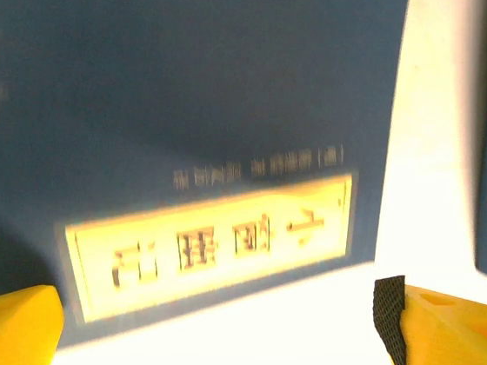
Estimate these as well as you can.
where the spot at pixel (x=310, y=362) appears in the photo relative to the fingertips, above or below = below
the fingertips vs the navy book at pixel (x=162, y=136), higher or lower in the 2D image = lower
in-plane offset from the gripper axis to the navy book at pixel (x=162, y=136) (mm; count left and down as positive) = (16, -40)
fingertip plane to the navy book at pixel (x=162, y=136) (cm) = 2.0
